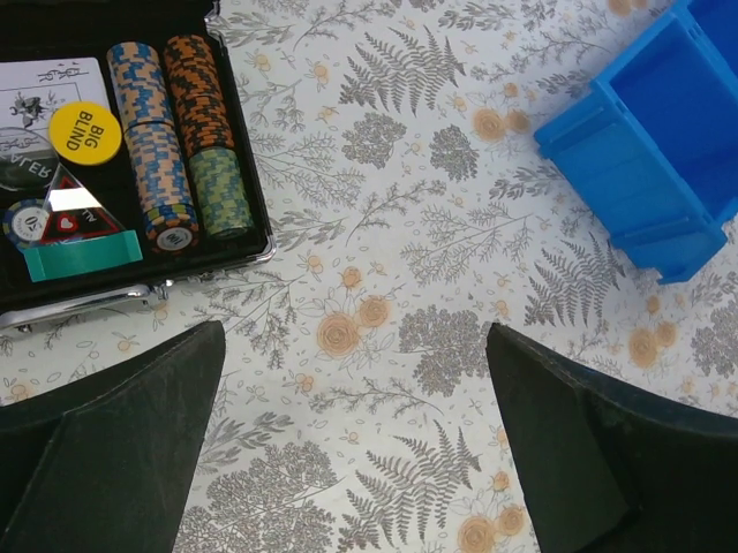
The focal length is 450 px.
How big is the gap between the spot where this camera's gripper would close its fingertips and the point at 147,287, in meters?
0.241

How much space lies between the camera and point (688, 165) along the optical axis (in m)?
0.538

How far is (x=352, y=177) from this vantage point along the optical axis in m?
0.444

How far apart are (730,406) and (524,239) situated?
1.134ft

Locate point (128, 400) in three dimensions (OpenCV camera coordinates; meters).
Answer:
(-0.046, 0.024, 0.089)

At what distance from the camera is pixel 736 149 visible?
492 mm

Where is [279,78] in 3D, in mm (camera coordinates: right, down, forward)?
(-78, -196, 436)

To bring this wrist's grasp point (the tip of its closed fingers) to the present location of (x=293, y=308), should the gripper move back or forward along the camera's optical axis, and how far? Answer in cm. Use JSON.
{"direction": "forward", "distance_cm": 26.0}

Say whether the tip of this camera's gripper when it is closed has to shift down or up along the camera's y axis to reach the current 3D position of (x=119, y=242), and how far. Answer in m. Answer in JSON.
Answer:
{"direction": "up", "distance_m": 0.047}

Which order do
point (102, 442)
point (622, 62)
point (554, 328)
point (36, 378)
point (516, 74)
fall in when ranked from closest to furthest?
point (102, 442)
point (36, 378)
point (622, 62)
point (554, 328)
point (516, 74)

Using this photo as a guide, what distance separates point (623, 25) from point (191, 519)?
75.0cm

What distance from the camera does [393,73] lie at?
1.556 ft

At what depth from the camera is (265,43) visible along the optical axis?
1.435ft

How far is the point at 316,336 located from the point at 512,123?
328 mm

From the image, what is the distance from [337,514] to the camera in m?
0.396

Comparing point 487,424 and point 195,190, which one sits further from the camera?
point 487,424

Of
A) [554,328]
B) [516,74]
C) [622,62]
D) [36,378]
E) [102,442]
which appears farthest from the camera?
[516,74]

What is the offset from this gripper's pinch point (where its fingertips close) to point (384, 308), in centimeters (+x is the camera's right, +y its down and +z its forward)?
(2.5, 0.8, 28.5)

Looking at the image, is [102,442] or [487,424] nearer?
[102,442]

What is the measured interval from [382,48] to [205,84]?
7.98 inches

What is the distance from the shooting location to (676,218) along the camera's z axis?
1.450 feet

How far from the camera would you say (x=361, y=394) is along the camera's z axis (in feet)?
1.368

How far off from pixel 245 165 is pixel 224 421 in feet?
0.712

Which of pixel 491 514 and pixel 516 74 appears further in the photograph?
pixel 516 74

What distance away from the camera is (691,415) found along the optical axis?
7.6 cm

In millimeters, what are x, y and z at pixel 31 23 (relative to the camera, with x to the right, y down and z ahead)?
(-253, -198, 345)

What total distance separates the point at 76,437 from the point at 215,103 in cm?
35.1
